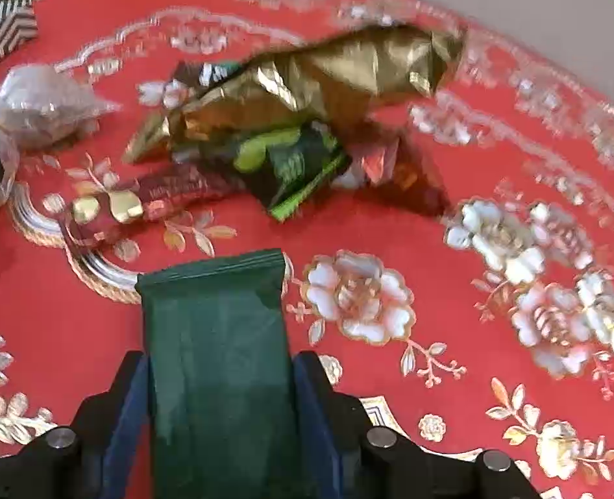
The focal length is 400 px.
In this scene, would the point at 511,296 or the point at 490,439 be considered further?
the point at 511,296

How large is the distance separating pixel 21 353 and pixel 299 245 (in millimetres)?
129

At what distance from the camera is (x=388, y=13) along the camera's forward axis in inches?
16.19

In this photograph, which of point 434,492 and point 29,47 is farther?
point 29,47

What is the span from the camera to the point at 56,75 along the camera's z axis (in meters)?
0.173

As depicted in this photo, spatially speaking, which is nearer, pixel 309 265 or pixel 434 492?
pixel 434 492

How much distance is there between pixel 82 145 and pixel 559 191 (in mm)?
326

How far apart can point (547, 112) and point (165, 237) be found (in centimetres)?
38.5

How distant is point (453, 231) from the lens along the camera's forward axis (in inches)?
8.12

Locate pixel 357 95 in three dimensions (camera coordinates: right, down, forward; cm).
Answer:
(2.3, -6.3, 15.7)

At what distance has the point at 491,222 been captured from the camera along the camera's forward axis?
217 mm

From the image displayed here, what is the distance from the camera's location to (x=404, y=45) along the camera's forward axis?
0.452 feet

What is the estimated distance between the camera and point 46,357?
0.126 metres

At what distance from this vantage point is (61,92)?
17.3 cm

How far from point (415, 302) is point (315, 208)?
2.60 inches

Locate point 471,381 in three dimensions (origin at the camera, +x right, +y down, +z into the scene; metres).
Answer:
(0.074, 0.055, 0.156)

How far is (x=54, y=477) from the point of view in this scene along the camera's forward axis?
5.2 cm
